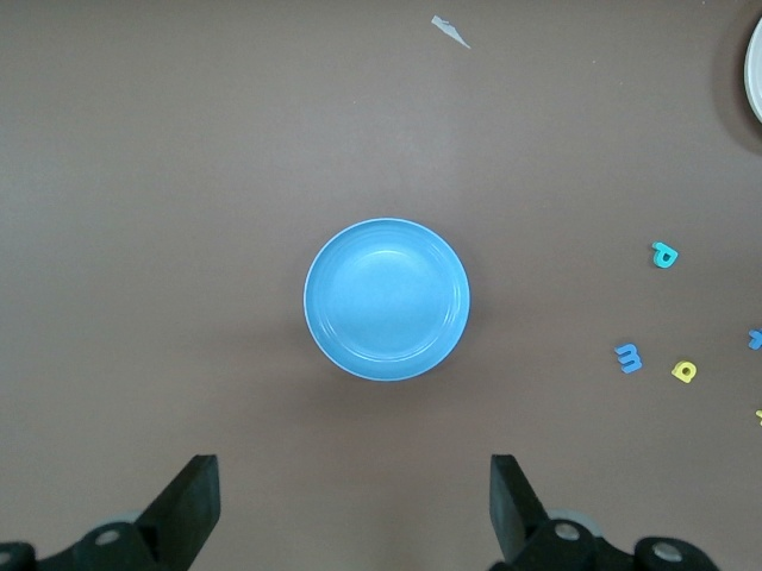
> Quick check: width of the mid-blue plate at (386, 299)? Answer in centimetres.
19.7 cm or so.
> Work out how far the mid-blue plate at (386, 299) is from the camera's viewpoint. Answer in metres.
Maybe 0.569 m.
